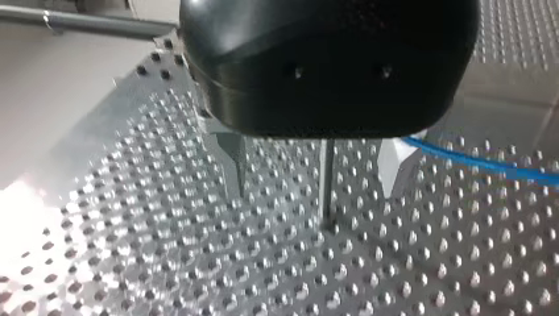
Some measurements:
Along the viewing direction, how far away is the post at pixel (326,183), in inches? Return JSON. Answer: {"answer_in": 10.4}
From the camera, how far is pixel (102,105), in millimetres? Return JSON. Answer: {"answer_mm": 400}
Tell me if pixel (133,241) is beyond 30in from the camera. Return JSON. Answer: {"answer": false}
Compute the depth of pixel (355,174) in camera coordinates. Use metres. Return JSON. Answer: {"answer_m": 0.320}
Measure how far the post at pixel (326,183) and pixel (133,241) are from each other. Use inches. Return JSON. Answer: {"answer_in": 5.6}
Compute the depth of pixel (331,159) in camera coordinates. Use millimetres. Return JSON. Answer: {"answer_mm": 251}
